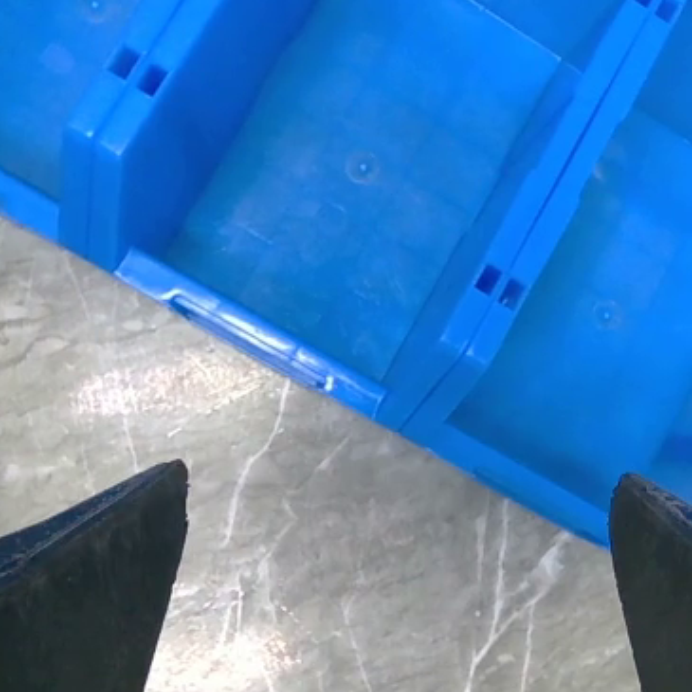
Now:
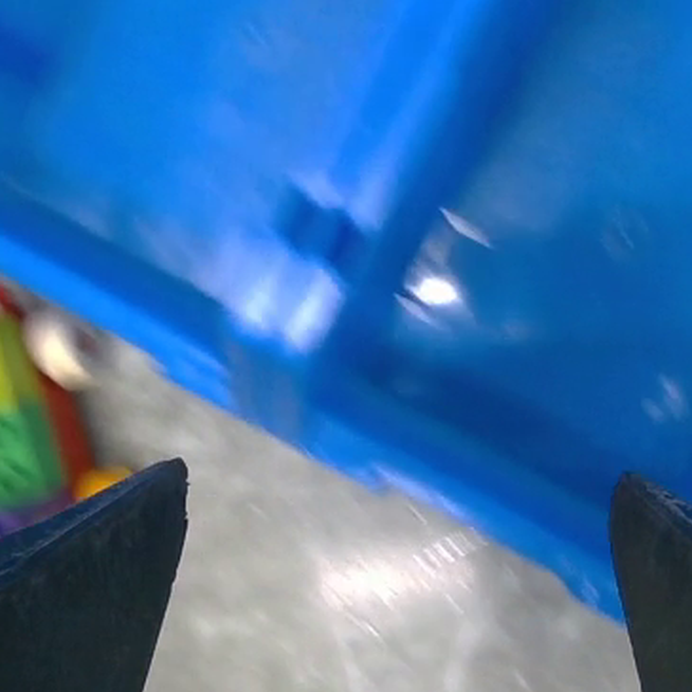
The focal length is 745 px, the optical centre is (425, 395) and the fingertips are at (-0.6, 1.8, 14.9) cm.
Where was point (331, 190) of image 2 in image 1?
[140, 45]
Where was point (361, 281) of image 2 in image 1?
[162, 105]
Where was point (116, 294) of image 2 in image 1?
out of view
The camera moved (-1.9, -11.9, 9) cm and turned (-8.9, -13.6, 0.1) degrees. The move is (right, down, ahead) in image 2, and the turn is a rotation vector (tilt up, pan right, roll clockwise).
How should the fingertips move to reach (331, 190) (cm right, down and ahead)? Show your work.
In image 1: (140, 45)
Lens distortion: small
With the camera's turn undone = (140, 45) rotated by (8.9, 13.6, -0.1) degrees = (313, -80)
Shift in y = -80 - 190 = -270 px
Pixels from centre = -80 - 395 = -475 px
Depth = (focal length × move down - pixels from centre × move ahead) / shift = (745 × (-11.9) - (-475) × 9) / (-270) = (-8865.5 - (-4275)) / (-270) = -4590.5 / (-270) = 17.0 cm
Right of the camera = (x - centre x) × depth / focal length = (331 - 425) × 17.0 / 745 = -2.1 cm
Down from the camera = (y - centre y) × depth / focal length = (190 - 395) × 17.0 / 745 = -4.7 cm
Offset = (right, down, depth) - fingertips = (-2.1, -4.7, 17.0) - (-0.6, 1.8, 14.9) = (-1.5, -6.5, 2.1) cm
Is that point where the fingertips would close? no
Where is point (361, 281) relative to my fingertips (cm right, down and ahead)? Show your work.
In image 1: (162, 105)
Lens distortion: small
With the camera's turn undone = (162, 105) rotated by (8.9, 13.6, -0.1) degrees = (336, -17)
Shift in y = -17 - 281 = -298 px
Pixels from centre = -17 - 395 = -412 px
Depth = (focal length × move down - pixels from centre × move ahead) / shift = (745 × (-11.9) - (-412) × 9) / (-298) = (-8865.5 - (-3708)) / (-298) = -5157.5 / (-298) = 17.3 cm
Right of the camera = (x - centre x) × depth / focal length = (361 - 425) × 17.3 / 745 = -1.5 cm
Down from the camera = (y - centre y) × depth / focal length = (281 - 395) × 17.3 / 745 = -2.6 cm
Offset = (right, down, depth) - fingertips = (-1.5, -2.6, 17.3) - (-0.6, 1.8, 14.9) = (-0.9, -4.4, 2.4) cm
Is that point where the fingertips would close? no
